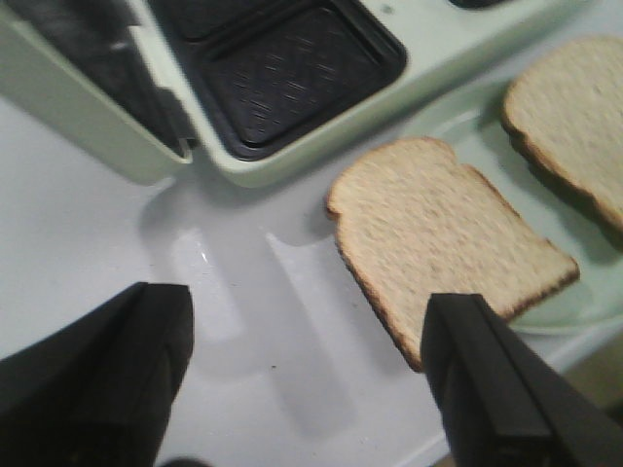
**Tell me the distance from the camera to pixel (599, 78). Measure in inches. A rough figure will do.**
12 in

**Tell me the distance from the camera to pixel (369, 411). Measure in inches. A rough figure will do.**
11 in

**Tell me the distance from the camera to pixel (201, 87). Measure in inches. A rough figure will do.**
14 in

**Tell me the distance from the camera to pixel (553, 445). Measure in inches. A rough figure will do.**
3 in

**Tell me the distance from the camera to pixel (561, 42). Measure in inches. A rough figure will do.**
15 in

**Tell me the distance from the camera to pixel (184, 403). Measure in inches. A rough figure will do.**
12 in

**Work out how far pixel (24, 141) is from the camera's viewpoint. Measure in inches. A rough figure will do.**
18 in

**distance from pixel (184, 403) to pixel (553, 445)? Measure in inches. A rough figure will do.**
11 in

